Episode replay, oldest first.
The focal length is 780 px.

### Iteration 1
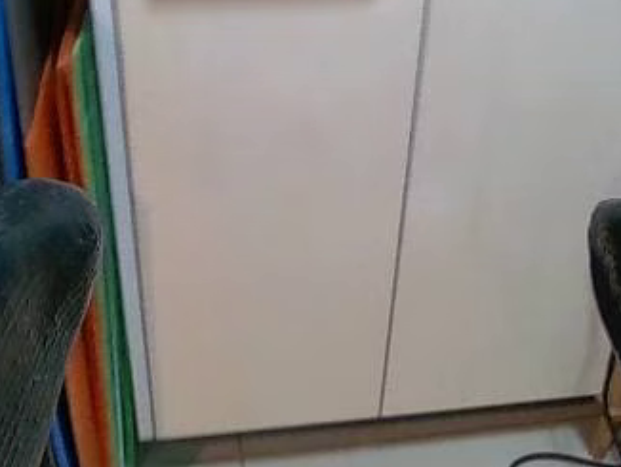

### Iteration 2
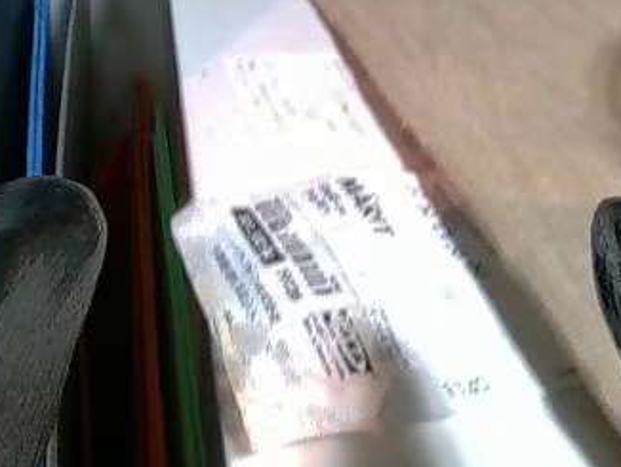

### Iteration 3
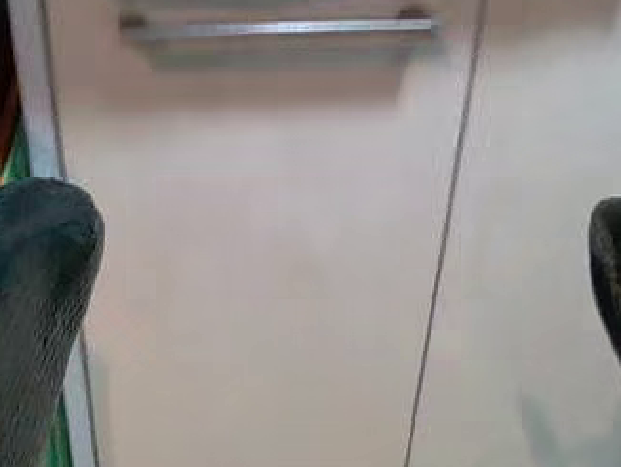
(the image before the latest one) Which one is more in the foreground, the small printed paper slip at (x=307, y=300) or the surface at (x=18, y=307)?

surface at (x=18, y=307)

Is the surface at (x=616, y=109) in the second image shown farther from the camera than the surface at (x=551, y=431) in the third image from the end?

No

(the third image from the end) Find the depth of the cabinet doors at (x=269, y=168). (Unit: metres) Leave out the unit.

0.802

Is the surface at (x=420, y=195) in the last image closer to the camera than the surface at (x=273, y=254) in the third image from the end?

Yes

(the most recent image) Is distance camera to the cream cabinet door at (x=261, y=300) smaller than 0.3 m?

No

